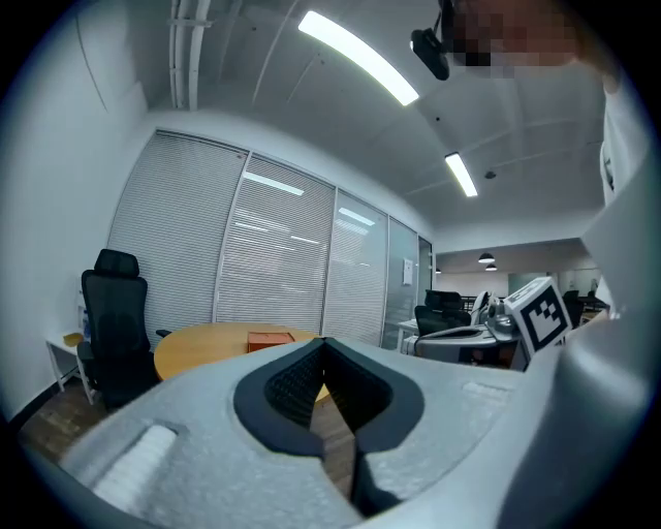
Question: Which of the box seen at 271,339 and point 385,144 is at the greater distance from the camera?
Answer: Point 385,144.

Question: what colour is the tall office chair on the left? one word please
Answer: black

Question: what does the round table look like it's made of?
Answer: it looks like it's made of wood or a wood-look laminate.

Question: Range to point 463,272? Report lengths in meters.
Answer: 5.24 m.

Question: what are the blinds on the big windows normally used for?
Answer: they're used to block light and give some privacy.

